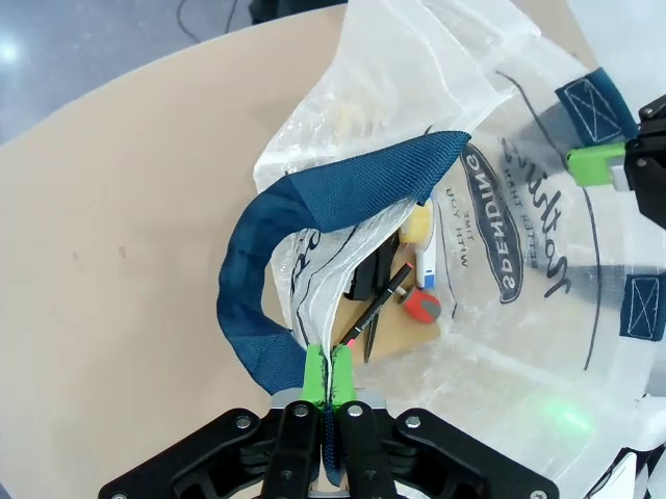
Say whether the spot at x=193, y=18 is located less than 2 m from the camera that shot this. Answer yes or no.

yes

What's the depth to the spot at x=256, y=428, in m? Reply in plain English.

The z-distance from the camera to the spot at x=256, y=428 is 0.101 m.

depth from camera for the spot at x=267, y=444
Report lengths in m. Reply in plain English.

The distance between the lens and the spot at x=267, y=444 is 0.101 m.

